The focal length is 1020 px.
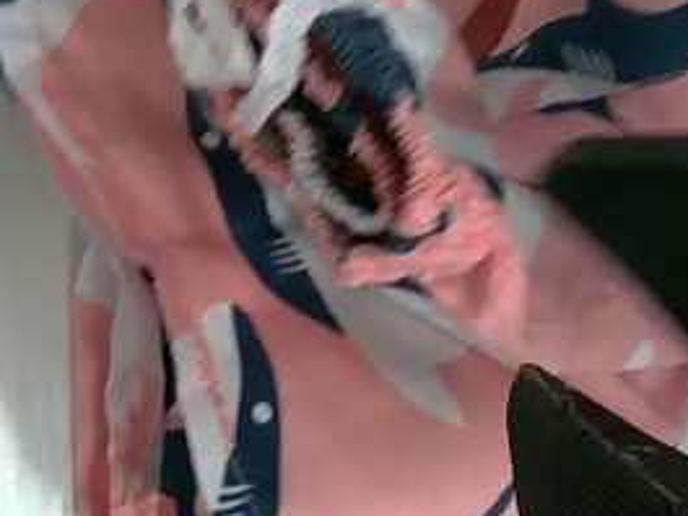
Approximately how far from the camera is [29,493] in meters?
0.215

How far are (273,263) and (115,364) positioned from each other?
0.039 meters

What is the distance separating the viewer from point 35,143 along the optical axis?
20.7cm

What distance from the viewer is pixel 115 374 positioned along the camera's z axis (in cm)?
20.8

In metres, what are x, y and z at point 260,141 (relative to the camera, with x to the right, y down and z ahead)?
(-0.016, -0.020, 0.178)

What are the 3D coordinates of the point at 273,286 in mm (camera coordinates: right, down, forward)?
(-15, 6, 205)

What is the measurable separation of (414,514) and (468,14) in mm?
108

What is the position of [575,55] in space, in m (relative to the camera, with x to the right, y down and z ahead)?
(0.052, -0.046, 0.239)

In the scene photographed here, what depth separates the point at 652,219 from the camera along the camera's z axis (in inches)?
7.33

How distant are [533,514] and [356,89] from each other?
75 millimetres

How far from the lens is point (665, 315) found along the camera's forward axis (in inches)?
7.74

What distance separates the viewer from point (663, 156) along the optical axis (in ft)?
0.594

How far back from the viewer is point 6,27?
188 millimetres

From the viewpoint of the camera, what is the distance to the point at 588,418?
0.399ft

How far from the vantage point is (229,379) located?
0.638 ft
